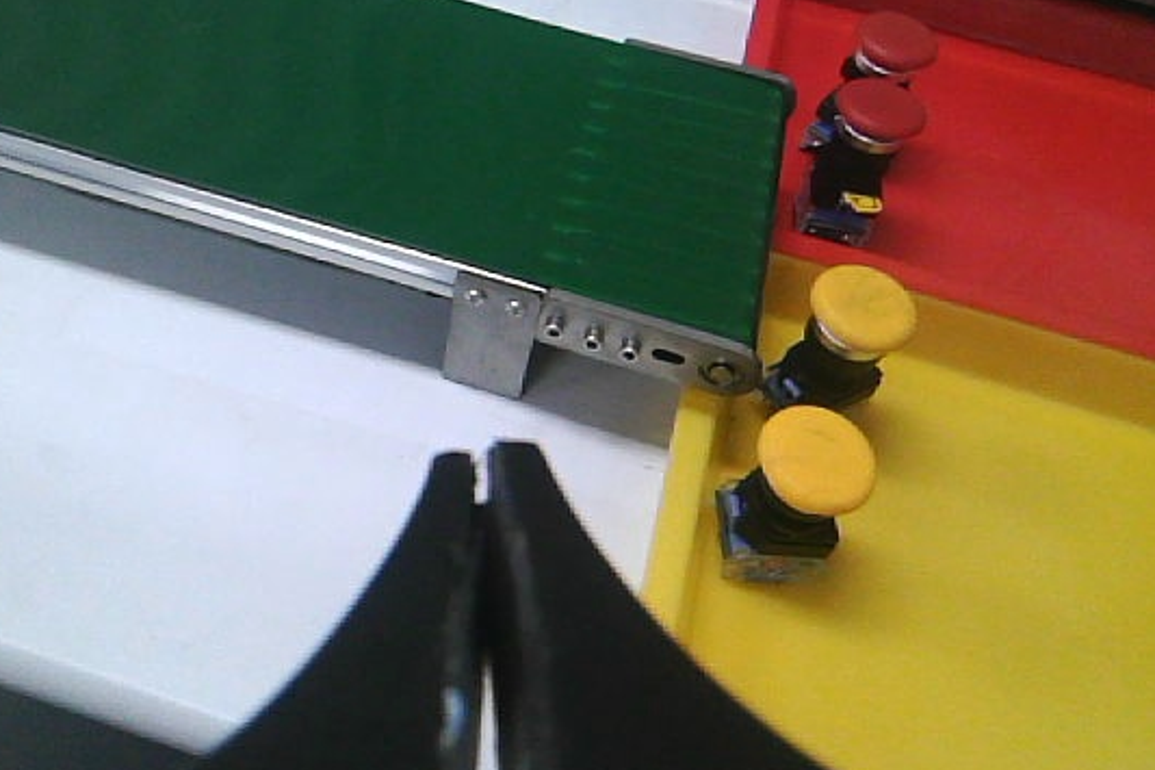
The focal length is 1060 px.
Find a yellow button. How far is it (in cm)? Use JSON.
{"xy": [813, 454], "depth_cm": 34.5}
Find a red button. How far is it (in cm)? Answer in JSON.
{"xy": [874, 107], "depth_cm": 46.0}
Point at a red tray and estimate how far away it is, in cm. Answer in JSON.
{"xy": [1034, 200], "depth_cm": 54.3}
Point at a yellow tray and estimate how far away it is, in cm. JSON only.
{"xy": [987, 634], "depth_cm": 39.0}
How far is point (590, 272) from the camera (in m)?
0.392
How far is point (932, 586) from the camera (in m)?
0.400
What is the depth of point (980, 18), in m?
0.610
